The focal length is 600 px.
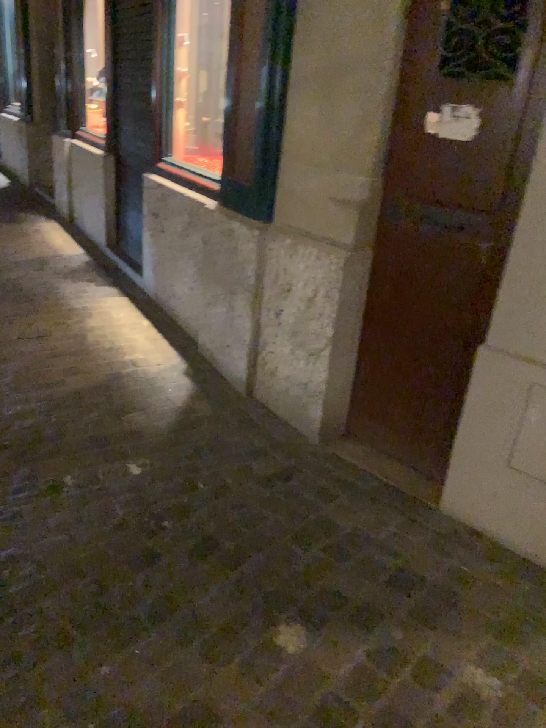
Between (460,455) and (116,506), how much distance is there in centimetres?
115

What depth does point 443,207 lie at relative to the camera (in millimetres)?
2004

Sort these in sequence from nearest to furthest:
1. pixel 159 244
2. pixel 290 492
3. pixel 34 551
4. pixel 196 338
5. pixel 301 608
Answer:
1. pixel 301 608
2. pixel 34 551
3. pixel 290 492
4. pixel 196 338
5. pixel 159 244

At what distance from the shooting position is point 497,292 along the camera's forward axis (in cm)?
182

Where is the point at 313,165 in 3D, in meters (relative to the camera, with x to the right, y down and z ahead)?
(0.16, -0.73, 2.30)

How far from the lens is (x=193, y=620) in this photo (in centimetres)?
161

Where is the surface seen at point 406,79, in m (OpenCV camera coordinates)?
(0.45, -0.92, 2.01)

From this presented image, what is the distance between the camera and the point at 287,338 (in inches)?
99.1

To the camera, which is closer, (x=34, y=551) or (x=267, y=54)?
(x=34, y=551)

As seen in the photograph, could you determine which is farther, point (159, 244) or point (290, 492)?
point (159, 244)

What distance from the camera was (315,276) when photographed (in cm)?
231

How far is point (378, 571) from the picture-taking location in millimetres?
1813

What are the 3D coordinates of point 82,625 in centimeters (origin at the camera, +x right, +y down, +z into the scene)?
(-49, 70, 156)

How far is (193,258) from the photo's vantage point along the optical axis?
10.3 feet

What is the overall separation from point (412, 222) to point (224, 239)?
0.97 metres

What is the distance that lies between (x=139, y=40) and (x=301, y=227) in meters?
2.23

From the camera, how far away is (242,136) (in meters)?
2.60

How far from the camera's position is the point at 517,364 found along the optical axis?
1.81 meters

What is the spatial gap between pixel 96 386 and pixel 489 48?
2.02 metres

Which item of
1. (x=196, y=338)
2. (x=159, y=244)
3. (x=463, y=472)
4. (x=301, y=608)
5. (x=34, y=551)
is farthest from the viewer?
(x=159, y=244)

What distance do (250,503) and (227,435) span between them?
0.45m

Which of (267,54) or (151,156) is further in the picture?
(151,156)

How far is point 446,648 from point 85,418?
1612 millimetres
